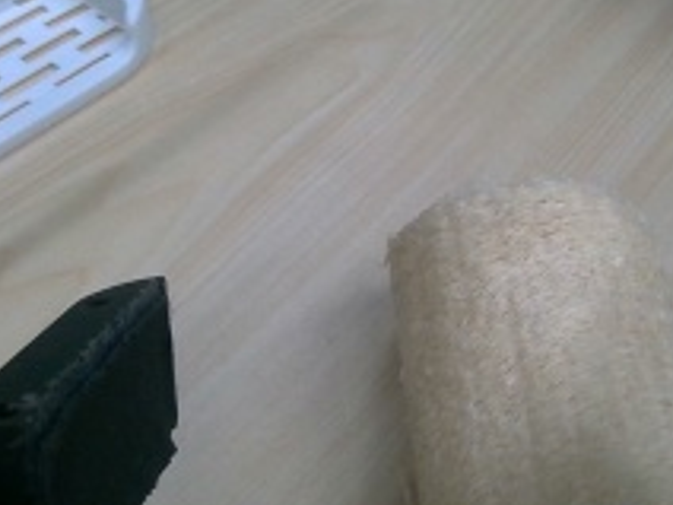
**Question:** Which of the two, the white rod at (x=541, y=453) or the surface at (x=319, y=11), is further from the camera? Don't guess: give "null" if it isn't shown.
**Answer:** null

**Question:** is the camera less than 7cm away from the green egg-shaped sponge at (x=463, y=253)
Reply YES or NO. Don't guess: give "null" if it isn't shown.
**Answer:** null

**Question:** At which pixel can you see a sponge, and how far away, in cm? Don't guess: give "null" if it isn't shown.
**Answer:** (x=550, y=376), 12.2cm

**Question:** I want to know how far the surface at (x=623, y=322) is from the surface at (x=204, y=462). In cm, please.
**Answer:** 10.3cm

